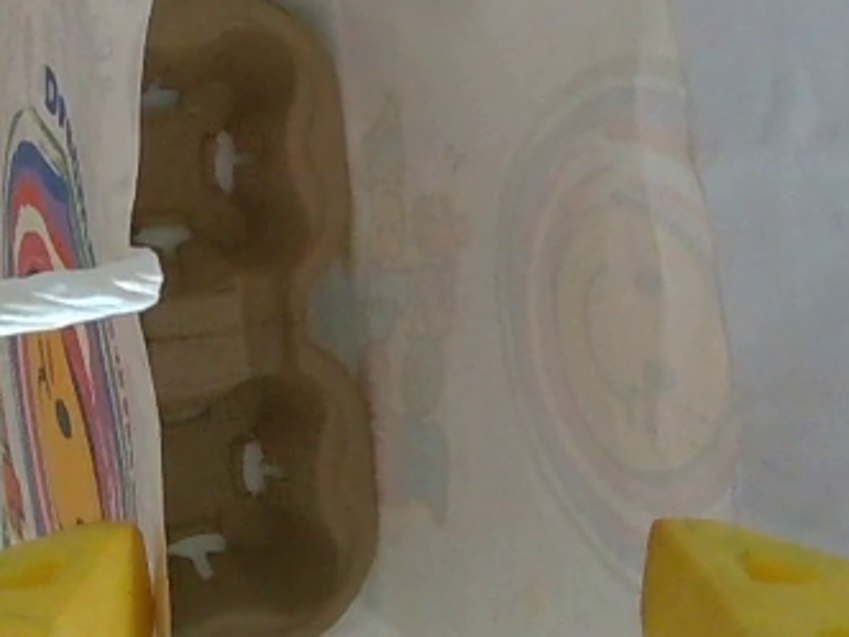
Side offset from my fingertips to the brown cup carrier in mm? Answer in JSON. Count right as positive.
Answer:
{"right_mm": -46}
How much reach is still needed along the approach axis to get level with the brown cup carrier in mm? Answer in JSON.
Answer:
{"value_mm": 209}
